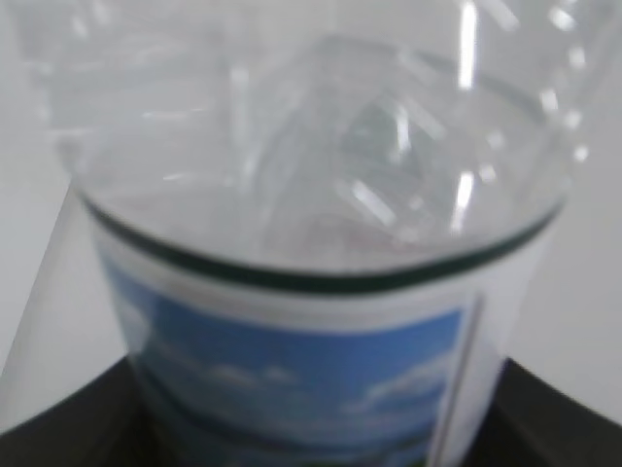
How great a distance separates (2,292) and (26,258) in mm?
39

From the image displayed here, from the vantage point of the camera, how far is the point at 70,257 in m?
0.45

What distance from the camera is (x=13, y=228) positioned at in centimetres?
41.8

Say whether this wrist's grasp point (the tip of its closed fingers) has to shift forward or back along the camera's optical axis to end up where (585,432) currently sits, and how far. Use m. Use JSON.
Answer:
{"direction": "back", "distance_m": 0.056}

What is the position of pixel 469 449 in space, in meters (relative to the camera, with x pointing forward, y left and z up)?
(0.079, -0.026, -0.038)

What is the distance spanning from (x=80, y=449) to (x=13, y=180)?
426 mm

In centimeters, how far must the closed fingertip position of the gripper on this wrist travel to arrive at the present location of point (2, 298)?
39.3

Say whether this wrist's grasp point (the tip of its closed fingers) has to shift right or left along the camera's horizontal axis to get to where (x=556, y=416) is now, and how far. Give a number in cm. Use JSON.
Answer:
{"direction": "right", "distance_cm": 3.6}

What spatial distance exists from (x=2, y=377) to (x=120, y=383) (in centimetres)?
17.7

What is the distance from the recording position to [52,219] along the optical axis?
0.48 meters

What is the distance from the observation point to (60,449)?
61 mm

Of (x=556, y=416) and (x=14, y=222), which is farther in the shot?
(x=14, y=222)

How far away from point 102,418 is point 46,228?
0.46m

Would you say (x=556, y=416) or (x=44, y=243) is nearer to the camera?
(x=556, y=416)

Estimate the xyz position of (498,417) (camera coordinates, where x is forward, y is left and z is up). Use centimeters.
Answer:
(7.0, -2.7, -2.9)

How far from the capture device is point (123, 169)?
283 millimetres

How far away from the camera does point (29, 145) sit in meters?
0.43

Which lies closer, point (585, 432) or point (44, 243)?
point (585, 432)

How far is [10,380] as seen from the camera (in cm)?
21.4

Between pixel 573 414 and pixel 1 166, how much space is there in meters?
0.45

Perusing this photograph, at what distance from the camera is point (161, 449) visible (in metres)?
0.08

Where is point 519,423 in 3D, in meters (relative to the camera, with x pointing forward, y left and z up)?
(0.068, -0.029, -0.029)

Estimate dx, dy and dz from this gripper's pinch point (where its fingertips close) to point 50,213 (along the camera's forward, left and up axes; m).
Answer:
(0.350, 0.256, 0.027)

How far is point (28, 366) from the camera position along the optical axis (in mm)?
234

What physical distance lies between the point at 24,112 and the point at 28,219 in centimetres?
9.6
